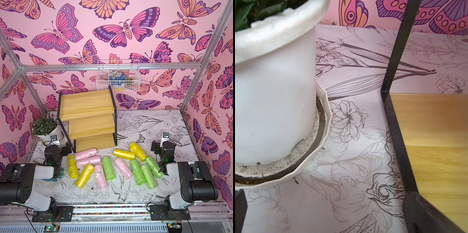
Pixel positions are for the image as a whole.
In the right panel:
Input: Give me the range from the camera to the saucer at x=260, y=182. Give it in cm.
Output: approximately 16.1 centimeters
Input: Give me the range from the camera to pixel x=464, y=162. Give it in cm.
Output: approximately 19.6 centimeters
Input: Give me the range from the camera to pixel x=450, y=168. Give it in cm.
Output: approximately 19.0 centimeters
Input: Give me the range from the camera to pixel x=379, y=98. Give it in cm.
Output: approximately 25.4 centimeters
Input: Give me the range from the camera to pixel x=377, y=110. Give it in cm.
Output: approximately 24.0 centimeters
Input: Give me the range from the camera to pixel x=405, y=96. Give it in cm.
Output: approximately 25.0 centimeters
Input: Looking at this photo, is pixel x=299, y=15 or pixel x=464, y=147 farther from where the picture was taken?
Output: pixel x=464, y=147
